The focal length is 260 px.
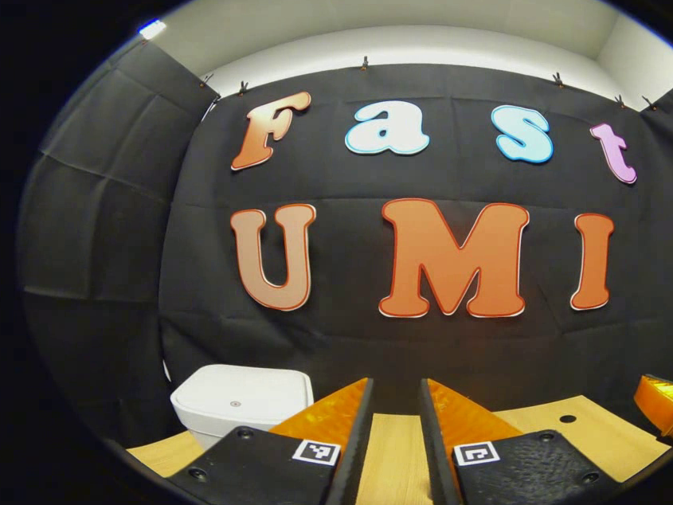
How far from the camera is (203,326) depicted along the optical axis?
2.557ft

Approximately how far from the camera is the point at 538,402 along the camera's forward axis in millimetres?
463

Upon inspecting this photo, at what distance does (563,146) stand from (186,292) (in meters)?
1.34

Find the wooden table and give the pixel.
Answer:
(396, 475)

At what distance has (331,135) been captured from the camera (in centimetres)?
75.9

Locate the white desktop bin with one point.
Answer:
[236, 401]

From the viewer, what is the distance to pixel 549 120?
480 millimetres

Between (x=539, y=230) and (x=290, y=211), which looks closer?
(x=539, y=230)

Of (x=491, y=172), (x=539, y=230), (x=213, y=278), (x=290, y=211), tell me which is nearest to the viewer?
(x=539, y=230)

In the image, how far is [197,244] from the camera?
0.83 m

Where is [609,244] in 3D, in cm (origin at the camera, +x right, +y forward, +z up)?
(74.7, 39.9, 3.0)

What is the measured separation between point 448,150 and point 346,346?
692 millimetres

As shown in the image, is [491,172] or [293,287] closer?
[491,172]

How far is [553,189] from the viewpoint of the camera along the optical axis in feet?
1.56

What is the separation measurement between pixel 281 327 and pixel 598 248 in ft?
3.20

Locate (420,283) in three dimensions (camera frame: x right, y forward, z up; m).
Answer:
(0.202, 0.593, -0.086)

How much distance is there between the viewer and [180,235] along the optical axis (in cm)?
83.6

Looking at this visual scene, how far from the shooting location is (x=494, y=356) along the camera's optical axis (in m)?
0.52

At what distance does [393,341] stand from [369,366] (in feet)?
0.40
